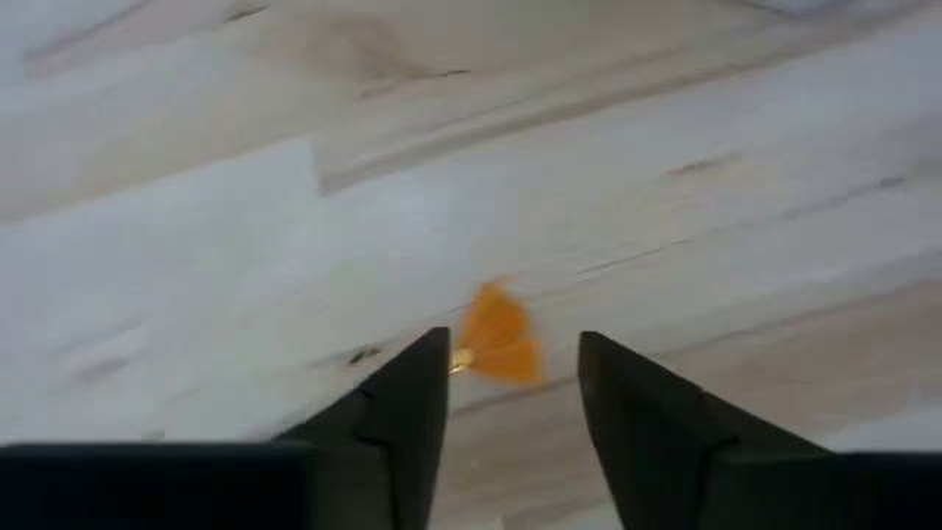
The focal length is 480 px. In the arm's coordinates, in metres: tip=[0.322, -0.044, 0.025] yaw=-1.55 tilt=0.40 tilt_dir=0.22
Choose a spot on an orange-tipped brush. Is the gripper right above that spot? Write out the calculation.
Orange-tipped brush: pixel (498, 348)
Where the gripper would land: (517, 331)
Error right in the picture ≈ -0.006 m
Error up in the picture ≈ -0.005 m
Picture right, in the arm's axes = (cos(yaw), sin(yaw)) = (cos(-1.55), sin(-1.55)) = (0.021, -1.000)
Picture up, in the arm's axes = (-sin(yaw), cos(yaw)) = (1.000, 0.021)
Move = error right × picture right + error up × picture up = -0.006 × (0.021, -1.000) + (-0.005) × (1.000, 0.021) = (-0.005, 0.006) m
New position = tip + move = (0.322, -0.044) + (-0.005, 0.006) = (0.317, -0.038) m
Distance to move = √((-0.005)² + 0.006²) = 0.008 m
Lined up (within 0.02 m)? 0.008 < 0.02, so yes
